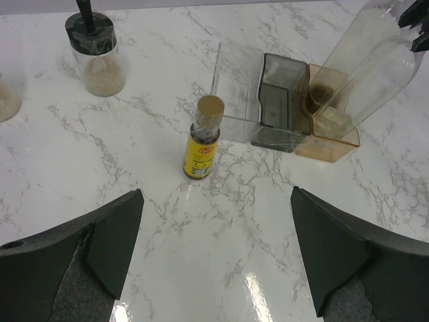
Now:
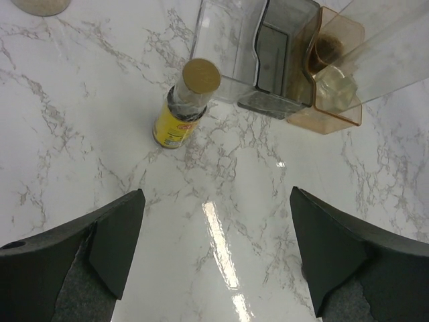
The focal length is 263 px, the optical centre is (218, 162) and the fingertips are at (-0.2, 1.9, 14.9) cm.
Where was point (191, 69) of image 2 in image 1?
[203, 102]
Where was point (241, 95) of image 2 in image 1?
[251, 133]
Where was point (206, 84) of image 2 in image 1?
[214, 109]
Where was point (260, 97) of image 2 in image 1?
[266, 132]
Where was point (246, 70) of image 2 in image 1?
[254, 115]
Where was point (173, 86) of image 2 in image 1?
[194, 121]
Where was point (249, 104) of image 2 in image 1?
[260, 141]
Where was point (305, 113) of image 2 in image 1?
[308, 142]
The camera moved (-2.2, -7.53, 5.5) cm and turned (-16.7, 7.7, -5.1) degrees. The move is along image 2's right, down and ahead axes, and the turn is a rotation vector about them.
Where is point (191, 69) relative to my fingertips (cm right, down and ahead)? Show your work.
Same point in image 1: (203, 102)
Lens distortion: small
Corrected for the turn = (203, 102) rotated by (16.7, -7.7, 5.1) degrees = (173, 8)
Parallax in y = 8 - 69 = -61 px
Pixels from centre = 8 - 162 = -154 px
Depth = (focal length * move down - pixels from centre * move ahead) / parallax = (263 * (-7.53) - (-154) * 5.5) / (-61) = (-1980.39 - (-847)) / (-61) = -1133.39 / (-61) = 18.6 cm
Right of the camera = (x - centre x) * depth / focal length = (191 - 218) * 18.6 / 263 = -1.9 cm
Down from the camera = (y - centre y) * depth / focal length = (69 - 162) * 18.6 / 263 = -6.6 cm
Offset = (right, down, depth) - fingertips = (-1.9, -6.6, 18.6) - (-0.2, 1.9, 14.9) = (-1.7, -8.5, 3.7) cm
Would the fingertips close on that exact spot? no
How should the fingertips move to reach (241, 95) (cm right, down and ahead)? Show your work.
Same point in image 1: (251, 133)
Lens distortion: small
Corrected for the turn = (251, 133) rotated by (16.7, -7.7, 5.1) degrees = (223, 53)
Parallax in y = 53 - 95 = -42 px
Pixels from centre = 53 - 162 = -109 px
Depth = (focal length * move down - pixels from centre * move ahead) / parallax = (263 * (-7.53) - (-109) * 5.5) / (-42) = (-1980.39 - (-599.5)) / (-42) = -1380.89 / (-42) = 32.9 cm
Right of the camera = (x - centre x) * depth / focal length = (241 - 218) * 32.9 / 263 = 2.9 cm
Down from the camera = (y - centre y) * depth / focal length = (95 - 162) * 32.9 / 263 = -8.4 cm
Offset = (right, down, depth) - fingertips = (2.9, -8.4, 32.9) - (-0.2, 1.9, 14.9) = (3.1, -10.3, 18.0) cm
Would the fingertips close on that exact spot? no
